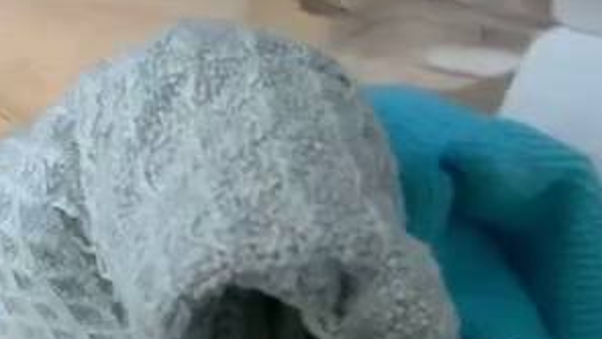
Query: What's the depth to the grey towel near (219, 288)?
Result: About 0.071 metres.
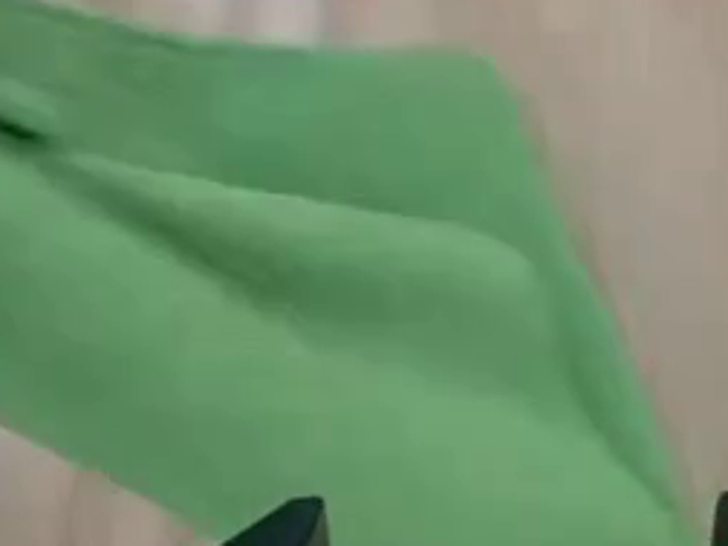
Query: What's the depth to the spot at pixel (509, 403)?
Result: About 0.274 metres.
